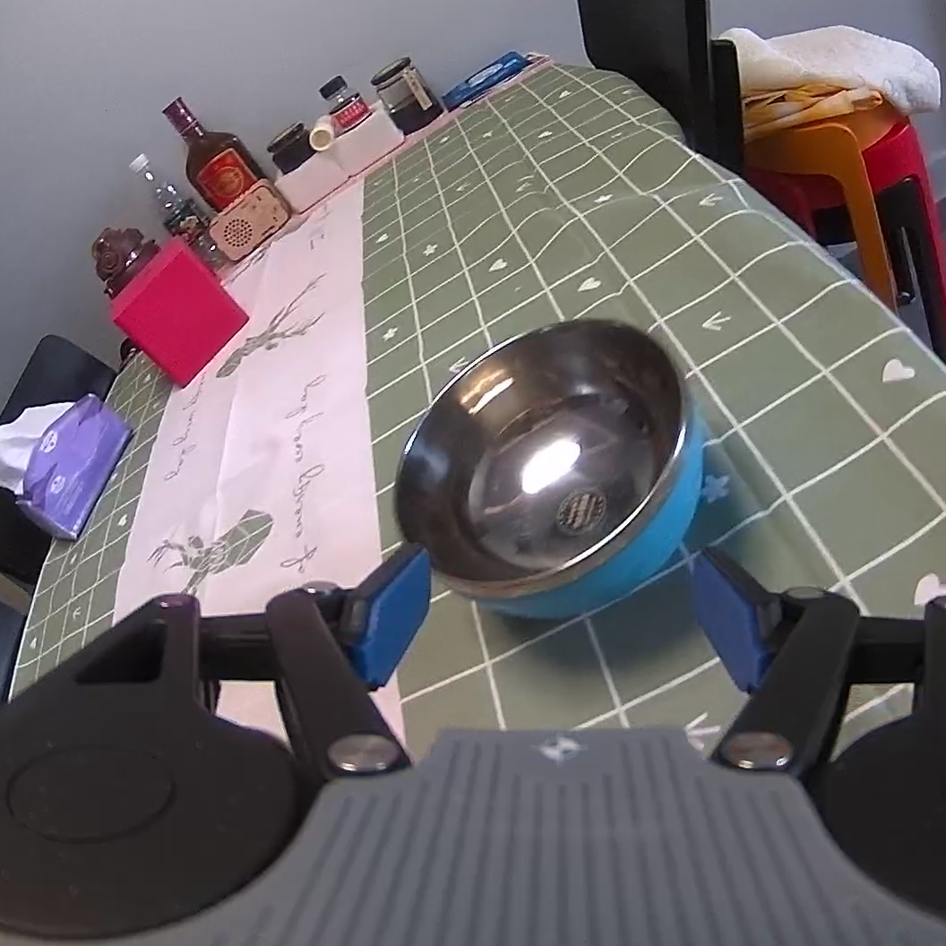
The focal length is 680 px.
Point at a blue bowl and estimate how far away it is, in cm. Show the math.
Pixel: (551, 477)
Edge pixels: (442, 575), (677, 368)
Apparent size = sqrt((677 - 442)**2 + (575 - 368)**2) = 313 px
Real size ~ 11.6 cm
Depth = focal length * real size / apparent size = 680 * 11.6 / 313 = 25.2 cm
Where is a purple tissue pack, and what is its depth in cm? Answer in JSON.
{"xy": [78, 452], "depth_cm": 59.4}
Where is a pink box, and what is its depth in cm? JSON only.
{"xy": [172, 307], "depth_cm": 63.4}
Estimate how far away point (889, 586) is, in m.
0.218
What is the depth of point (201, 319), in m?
0.658
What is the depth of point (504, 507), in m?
0.279
